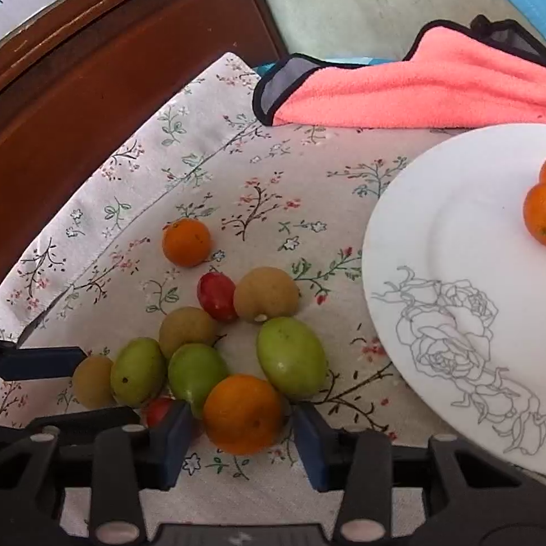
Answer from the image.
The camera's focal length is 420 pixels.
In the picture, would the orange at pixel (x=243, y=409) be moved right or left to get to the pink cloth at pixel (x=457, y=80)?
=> right
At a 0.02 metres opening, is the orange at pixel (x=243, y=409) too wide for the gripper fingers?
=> yes
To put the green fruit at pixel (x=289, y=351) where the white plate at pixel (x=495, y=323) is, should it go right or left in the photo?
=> right
